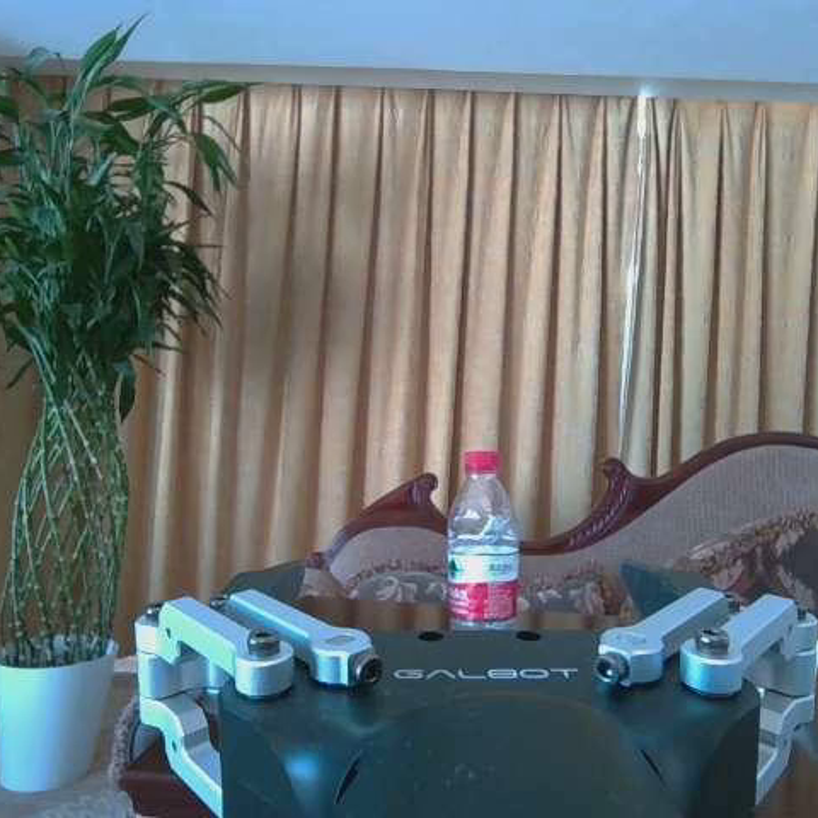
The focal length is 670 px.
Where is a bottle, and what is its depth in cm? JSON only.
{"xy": [483, 529], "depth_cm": 59.5}
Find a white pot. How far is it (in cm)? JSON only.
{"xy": [46, 708], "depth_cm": 179.4}
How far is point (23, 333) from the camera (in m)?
1.912
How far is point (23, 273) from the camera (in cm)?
182.9
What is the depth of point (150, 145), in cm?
200.7
